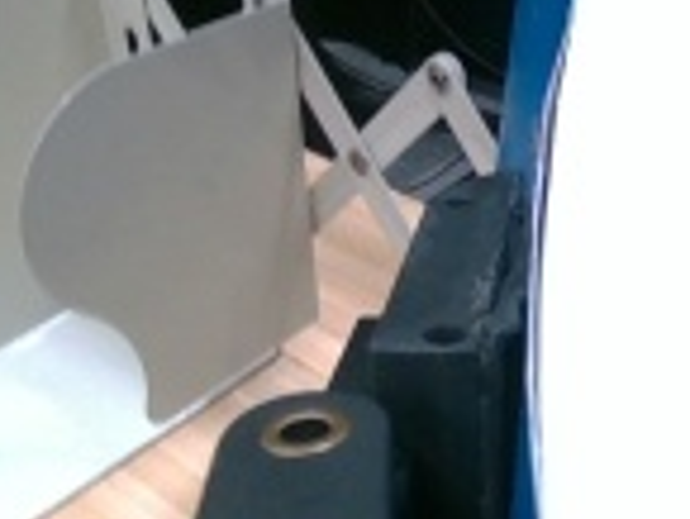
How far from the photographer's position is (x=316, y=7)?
168.3 cm

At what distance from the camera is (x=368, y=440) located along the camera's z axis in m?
0.071

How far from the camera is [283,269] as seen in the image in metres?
0.398

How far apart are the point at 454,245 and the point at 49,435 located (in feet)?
1.137

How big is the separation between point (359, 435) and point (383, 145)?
28.2 cm

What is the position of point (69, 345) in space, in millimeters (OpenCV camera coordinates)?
(-105, 33, 452)

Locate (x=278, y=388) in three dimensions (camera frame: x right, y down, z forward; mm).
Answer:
(-23, 49, 423)

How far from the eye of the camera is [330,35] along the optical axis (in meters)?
1.747

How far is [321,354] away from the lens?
0.435m

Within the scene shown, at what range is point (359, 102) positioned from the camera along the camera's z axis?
69.40 inches

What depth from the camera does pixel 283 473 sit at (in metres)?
0.069

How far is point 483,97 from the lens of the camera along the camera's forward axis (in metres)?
1.750

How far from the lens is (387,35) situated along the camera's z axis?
5.669 feet

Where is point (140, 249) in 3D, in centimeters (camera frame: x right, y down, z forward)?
(-6.1, -0.4, 34.8)

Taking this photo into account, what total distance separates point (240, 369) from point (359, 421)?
338mm
